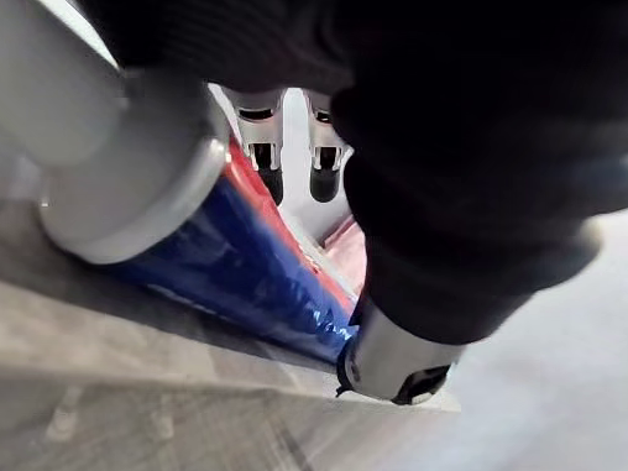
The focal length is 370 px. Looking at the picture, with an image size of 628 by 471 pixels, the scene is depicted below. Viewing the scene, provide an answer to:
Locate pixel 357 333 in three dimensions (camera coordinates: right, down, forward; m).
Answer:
(0.013, 0.029, 0.108)

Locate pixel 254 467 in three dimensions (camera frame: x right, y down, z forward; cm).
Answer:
(-2.0, 7.7, 12.1)

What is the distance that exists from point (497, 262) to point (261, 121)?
0.12 meters

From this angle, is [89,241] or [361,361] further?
[361,361]

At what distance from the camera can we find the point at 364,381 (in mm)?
115

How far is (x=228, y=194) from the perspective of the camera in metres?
0.07

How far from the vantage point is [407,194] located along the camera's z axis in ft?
0.20

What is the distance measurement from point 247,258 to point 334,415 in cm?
8.7

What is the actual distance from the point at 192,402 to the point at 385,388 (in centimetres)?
6.4

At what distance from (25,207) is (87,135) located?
0.055 feet

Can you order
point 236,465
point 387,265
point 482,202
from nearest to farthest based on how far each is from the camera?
point 482,202 → point 387,265 → point 236,465

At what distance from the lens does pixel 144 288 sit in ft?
0.23

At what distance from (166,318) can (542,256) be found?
7.0cm

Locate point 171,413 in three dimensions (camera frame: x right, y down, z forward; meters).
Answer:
(-0.027, 0.034, 0.070)

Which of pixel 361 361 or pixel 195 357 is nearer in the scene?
pixel 195 357

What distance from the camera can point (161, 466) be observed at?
80mm

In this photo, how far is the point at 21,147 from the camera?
0.06 m

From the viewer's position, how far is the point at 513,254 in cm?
6.3

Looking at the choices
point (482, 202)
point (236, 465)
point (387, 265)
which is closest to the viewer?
point (482, 202)

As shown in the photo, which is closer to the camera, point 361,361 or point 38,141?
point 38,141

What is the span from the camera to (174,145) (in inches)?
2.40

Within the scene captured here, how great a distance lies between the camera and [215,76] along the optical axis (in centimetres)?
7.2

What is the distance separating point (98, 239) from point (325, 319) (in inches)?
3.16
